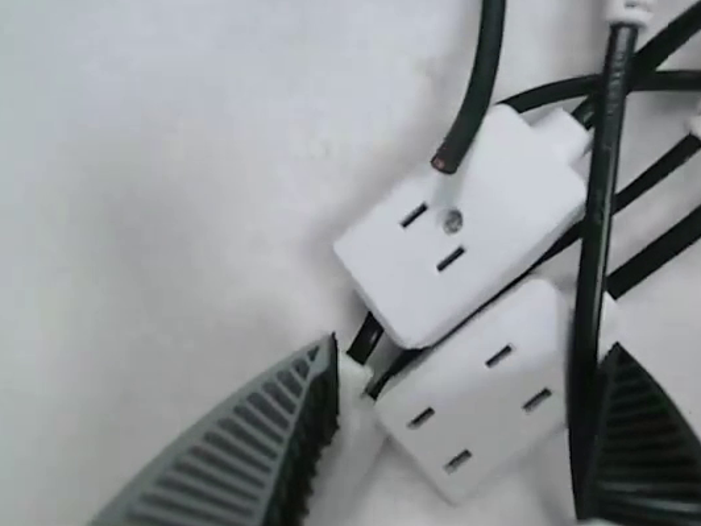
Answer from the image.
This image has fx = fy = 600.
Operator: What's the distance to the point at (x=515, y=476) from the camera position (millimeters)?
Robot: 144 millimeters.
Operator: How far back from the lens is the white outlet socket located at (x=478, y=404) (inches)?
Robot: 5.3 inches.
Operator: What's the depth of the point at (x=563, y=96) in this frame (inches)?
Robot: 4.9 inches.
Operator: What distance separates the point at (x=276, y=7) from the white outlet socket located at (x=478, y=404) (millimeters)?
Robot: 100 millimeters.
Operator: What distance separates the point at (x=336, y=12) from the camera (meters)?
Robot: 0.132 meters.
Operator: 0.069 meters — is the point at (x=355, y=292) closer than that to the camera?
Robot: No.
